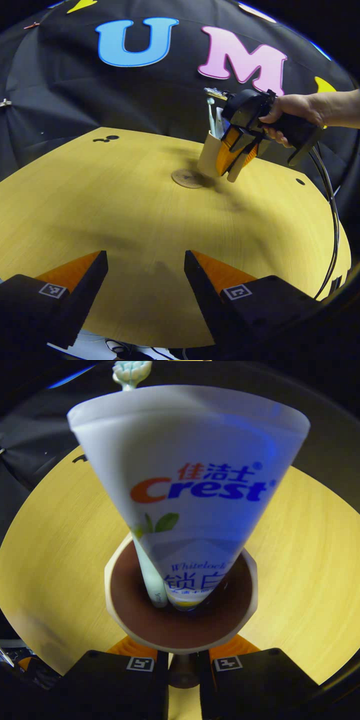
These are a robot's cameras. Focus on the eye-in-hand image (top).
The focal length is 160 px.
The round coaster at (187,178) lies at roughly 409 mm from the camera.
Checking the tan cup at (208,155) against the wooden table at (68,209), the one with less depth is the wooden table.
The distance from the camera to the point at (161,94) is 536 mm.
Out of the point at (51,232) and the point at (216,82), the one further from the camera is the point at (216,82).
